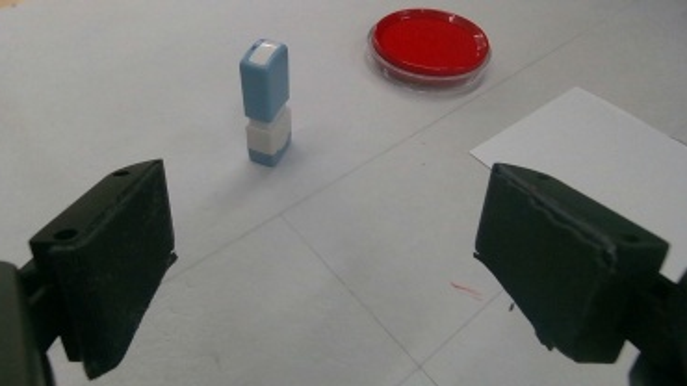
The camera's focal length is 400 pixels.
Of the small light-blue stamp block seen at column 264, row 60 and the round red dish, the one sitting further away is the round red dish.
The length of the small light-blue stamp block seen at column 264, row 60 is about 35 millimetres.
